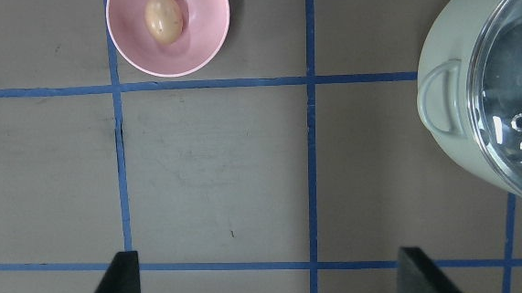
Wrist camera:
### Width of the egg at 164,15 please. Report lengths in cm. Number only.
5.3

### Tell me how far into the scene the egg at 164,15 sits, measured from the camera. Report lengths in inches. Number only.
18.6

